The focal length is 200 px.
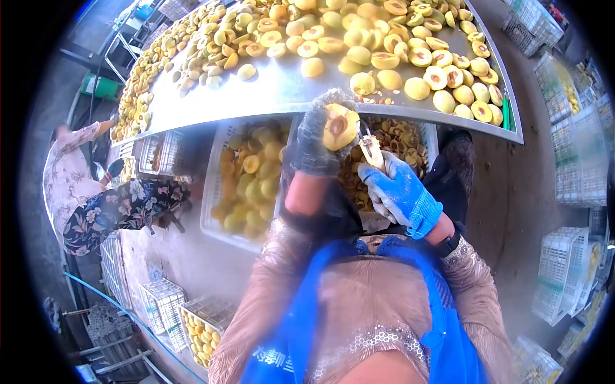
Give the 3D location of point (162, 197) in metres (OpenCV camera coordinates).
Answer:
(-0.805, 0.007, 0.735)

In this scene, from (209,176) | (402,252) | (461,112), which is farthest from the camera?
(209,176)

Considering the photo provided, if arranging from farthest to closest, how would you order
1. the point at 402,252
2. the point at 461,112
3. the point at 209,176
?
1. the point at 209,176
2. the point at 461,112
3. the point at 402,252

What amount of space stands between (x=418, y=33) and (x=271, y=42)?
471 mm

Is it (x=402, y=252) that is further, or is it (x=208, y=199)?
(x=208, y=199)

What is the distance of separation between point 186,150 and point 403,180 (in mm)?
1221

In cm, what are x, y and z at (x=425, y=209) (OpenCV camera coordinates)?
(12.9, 1.7, 22.9)

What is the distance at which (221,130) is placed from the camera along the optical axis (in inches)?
26.43

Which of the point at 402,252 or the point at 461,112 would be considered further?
the point at 461,112

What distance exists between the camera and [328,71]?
46.3 cm

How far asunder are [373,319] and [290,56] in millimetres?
650

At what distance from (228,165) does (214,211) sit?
0.677 feet

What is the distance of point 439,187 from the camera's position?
0.436m

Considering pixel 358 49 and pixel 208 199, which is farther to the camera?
pixel 208 199

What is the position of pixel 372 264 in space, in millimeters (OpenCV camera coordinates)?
(76, 111, 299)

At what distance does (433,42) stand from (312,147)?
50.6 centimetres

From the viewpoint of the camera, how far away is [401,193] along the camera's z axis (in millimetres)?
237

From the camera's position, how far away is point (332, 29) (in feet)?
1.769

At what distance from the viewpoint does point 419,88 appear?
0.396 metres

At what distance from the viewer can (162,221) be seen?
1162 mm

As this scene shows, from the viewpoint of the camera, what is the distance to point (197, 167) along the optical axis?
1027 mm

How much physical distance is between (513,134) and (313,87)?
0.554m

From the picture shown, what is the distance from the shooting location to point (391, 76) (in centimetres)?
40.7
